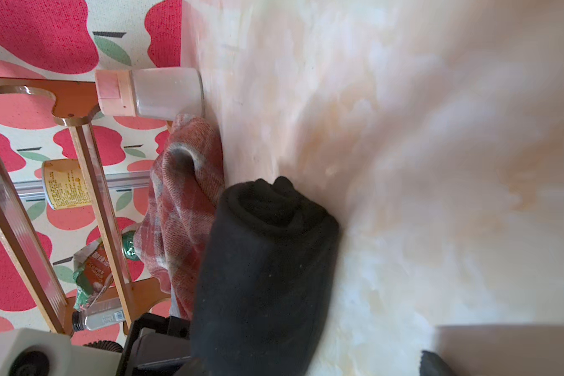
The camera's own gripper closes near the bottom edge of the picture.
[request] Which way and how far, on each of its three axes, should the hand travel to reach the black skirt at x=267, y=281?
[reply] 1.9 centimetres to the left, then 0.8 centimetres up, then 3.5 centimetres forward
